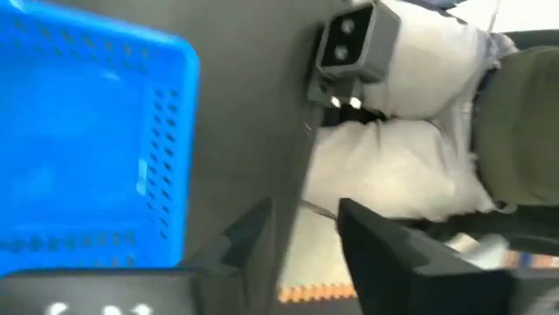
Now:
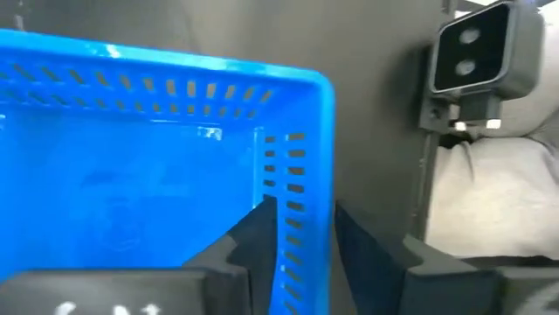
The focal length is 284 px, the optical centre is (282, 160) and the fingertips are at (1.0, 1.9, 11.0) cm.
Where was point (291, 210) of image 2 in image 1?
[166, 154]
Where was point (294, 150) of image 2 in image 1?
[170, 104]
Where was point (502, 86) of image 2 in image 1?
[362, 72]
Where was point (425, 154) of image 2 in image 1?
[313, 123]
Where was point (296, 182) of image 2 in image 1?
[170, 132]
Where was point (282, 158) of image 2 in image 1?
[162, 110]
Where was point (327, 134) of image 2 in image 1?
[192, 96]
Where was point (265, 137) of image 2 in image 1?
[153, 88]
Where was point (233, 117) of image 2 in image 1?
[124, 67]
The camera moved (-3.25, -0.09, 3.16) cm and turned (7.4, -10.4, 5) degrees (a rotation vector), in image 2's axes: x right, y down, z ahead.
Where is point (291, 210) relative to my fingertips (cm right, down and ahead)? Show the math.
Same point in image 1: (166, 154)
Lens distortion: small
With the camera's turn undone = (166, 154) rotated by (-7.4, 10.4, -5) degrees = (223, 198)
Disparity in x = 223 - 291 = -68 px
Pixels from centre = 223 - 282 = -59 px
Depth = (focal length * move right - pixels from centre * move ahead) / disparity = (284 * (-3.25) - (-59) * 3.16) / (-68) = (-923 - (-186.44)) / (-68) = -736.56 / (-68) = 10.8 cm
Right of the camera = (x - centre x) * depth / focal length = (291 - 282) * 10.8 / 284 = 0.3 cm
Down from the camera = (y - centre y) * depth / focal length = (210 - 160) * 10.8 / 284 = 1.9 cm
Offset = (right, down, depth) - fingertips = (0.3, 1.9, 10.8) - (1.0, 1.9, 11.0) = (-0.7, 0.0, -0.2) cm
Is that point where the fingertips would close? yes
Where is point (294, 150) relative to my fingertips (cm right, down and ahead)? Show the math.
Same point in image 1: (170, 104)
Lens distortion: small
With the camera's turn undone = (170, 104) rotated by (-7.4, 10.4, -5) degrees = (225, 150)
Disparity in x = 225 - 294 = -69 px
Pixels from centre = 225 - 282 = -57 px
Depth = (focal length * move right - pixels from centre * move ahead) / disparity = (284 * (-3.25) - (-57) * 3.16) / (-69) = (-923 - (-180.12)) / (-69) = -742.88 / (-69) = 10.8 cm
Right of the camera = (x - centre x) * depth / focal length = (294 - 282) * 10.8 / 284 = 0.5 cm
Down from the camera = (y - centre y) * depth / focal length = (150 - 160) * 10.8 / 284 = -0.4 cm
Offset = (right, down, depth) - fingertips = (0.5, -0.4, 10.8) - (1.0, 1.9, 11.0) = (-0.5, -2.3, -0.2) cm
Is that point where the fingertips would close? no
